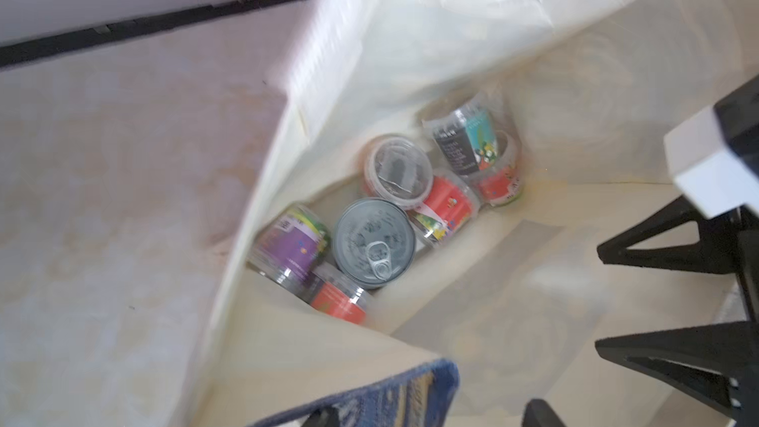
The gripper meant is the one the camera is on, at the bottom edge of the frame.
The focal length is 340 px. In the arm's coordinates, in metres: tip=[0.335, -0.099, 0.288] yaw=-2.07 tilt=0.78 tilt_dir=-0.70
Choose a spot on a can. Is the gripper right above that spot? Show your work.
Can: pixel (374, 243)
Where the gripper would land: (375, 363)
Offset right in the picture ≈ -0.009 m
Offset up in the picture ≈ 0.099 m
Picture right, in the arm's axes = (cos(yaw), sin(yaw)) = (cos(-2.07), sin(-2.07)) = (-0.479, -0.878)
Picture up, in the arm's axes = (-sin(yaw), cos(yaw)) = (0.878, -0.479)
Move = offset right × picture right + offset up × picture up = -0.009 × (-0.479, -0.878) + 0.099 × (0.878, -0.479) = (0.091, -0.040) m
Goal = tip + move = (0.335, -0.099) + (0.091, -0.040) = (0.426, -0.139) m
Distance to move = √(0.091² + (-0.040)²) = 0.099 m
Lined up (within 0.02 m)? 0.099 ≥ 0.02, so no
